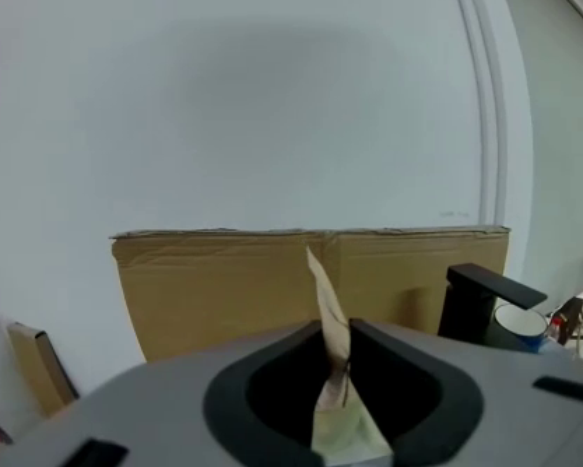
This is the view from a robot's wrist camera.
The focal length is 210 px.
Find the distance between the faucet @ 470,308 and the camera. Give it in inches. Roughly 6.4 inches.
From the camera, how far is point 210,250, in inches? Roughly 10.6 inches.
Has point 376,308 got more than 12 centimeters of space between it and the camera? yes
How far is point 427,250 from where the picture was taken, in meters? Roughly 0.245 meters from the viewpoint.
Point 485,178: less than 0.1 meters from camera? no
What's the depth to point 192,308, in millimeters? Roughly 283 millimeters from the viewpoint.
